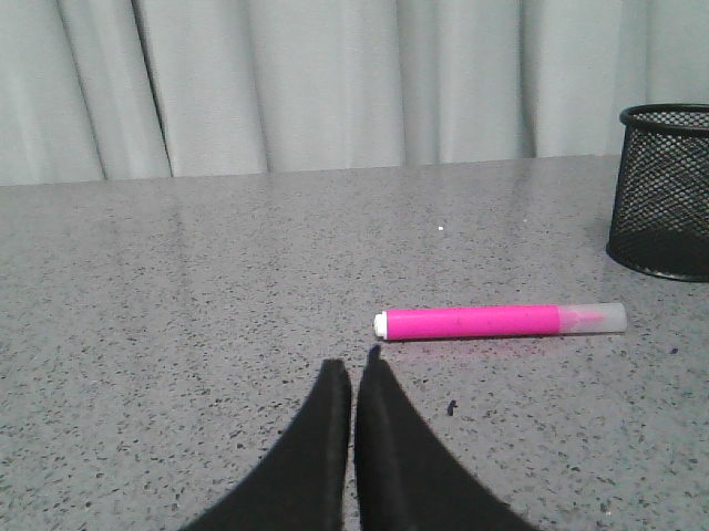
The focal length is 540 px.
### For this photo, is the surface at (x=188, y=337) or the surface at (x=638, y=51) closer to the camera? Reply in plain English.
Pretty sure it's the surface at (x=188, y=337).

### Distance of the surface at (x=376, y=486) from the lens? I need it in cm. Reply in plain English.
Close to 7.6 centimeters.

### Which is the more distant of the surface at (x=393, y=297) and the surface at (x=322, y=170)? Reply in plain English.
My answer is the surface at (x=322, y=170).

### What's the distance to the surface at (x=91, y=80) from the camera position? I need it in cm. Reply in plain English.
The camera is 57.5 centimeters from the surface at (x=91, y=80).

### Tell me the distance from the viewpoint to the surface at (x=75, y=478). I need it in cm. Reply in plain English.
Maybe 21.7 centimeters.

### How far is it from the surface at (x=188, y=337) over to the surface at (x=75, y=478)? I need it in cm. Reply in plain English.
Approximately 10.0 centimeters.

